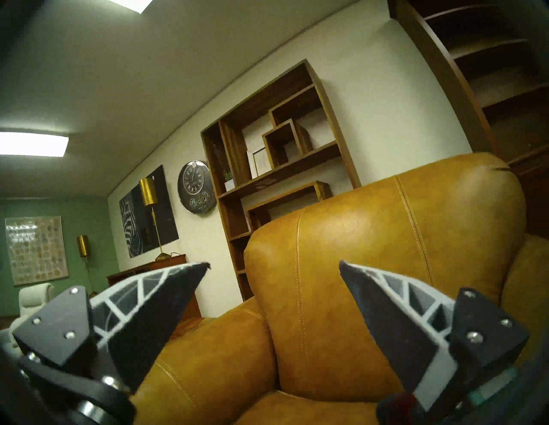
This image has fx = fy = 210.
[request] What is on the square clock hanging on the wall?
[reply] The clock on the wall is round, not square, and it has a dark face with light markings.
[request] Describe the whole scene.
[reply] A tan leather seat fills the foreground of an indoor room, framed by the two jaws of a gripper. Behind it, wooden shelving, a round dark clock and a dark picture are on a pale wall. Further back there is a green wall with a framed picture, a white chair and gold lamps, under bright ceiling lights.
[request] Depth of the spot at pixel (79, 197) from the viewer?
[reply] That's 3177 mm.
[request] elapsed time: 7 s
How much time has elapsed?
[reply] 7 seconds have elapsed.
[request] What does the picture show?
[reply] It shows a gripper's view of a tan leather seat in a room with wooden shelves and a wall clock.
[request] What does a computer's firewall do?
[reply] It monitors network traffic and blocks connections that aren't allowed.
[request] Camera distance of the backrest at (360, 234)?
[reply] Depth: 465 mm.
